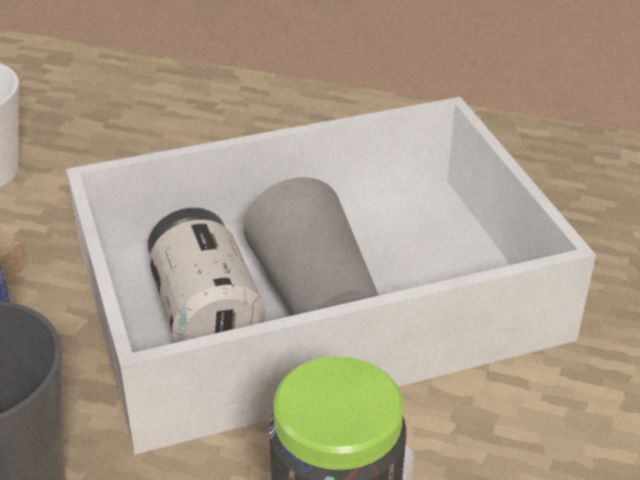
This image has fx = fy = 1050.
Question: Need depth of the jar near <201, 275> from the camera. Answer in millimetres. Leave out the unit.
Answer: 658

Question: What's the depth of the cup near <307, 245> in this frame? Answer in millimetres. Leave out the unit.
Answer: 675

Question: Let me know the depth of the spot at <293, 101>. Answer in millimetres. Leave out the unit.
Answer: 940

